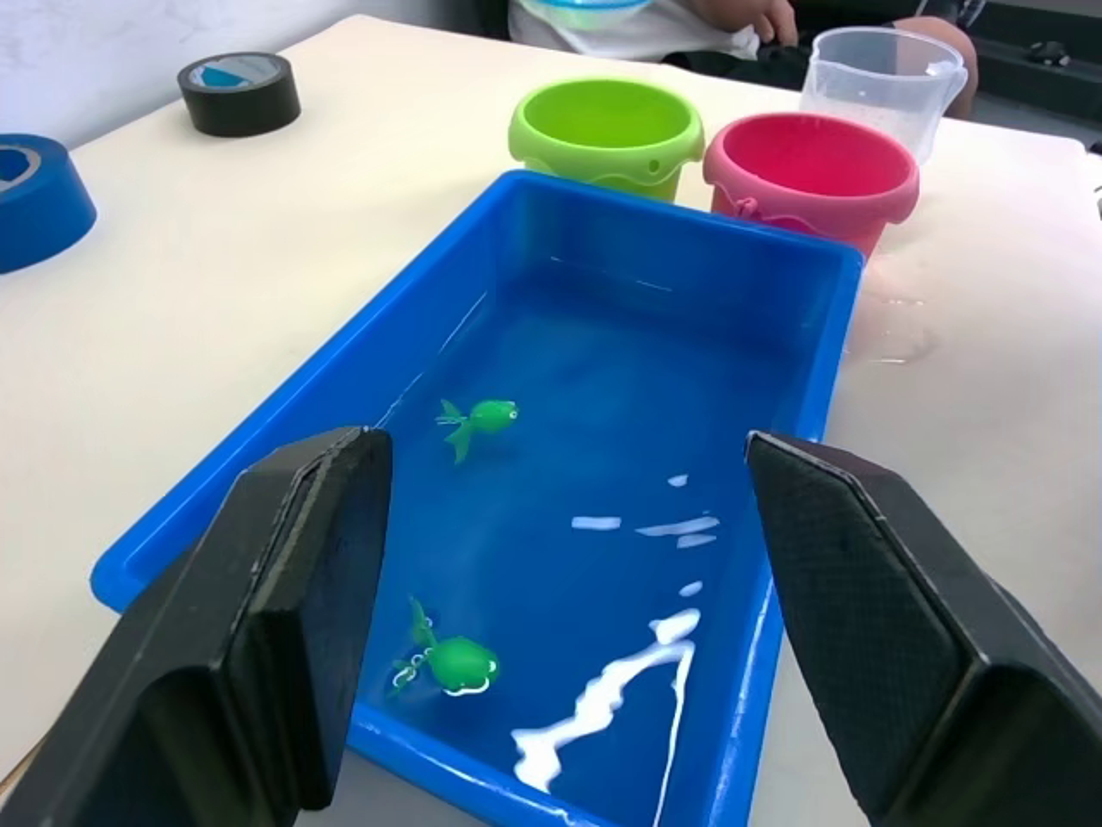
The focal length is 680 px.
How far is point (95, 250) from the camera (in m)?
0.47
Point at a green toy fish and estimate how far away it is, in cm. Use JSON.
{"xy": [460, 664], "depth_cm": 23.3}
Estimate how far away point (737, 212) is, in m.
0.37
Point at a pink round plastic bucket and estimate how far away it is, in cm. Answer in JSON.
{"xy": [823, 176], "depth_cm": 42.4}
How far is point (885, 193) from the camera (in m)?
0.36
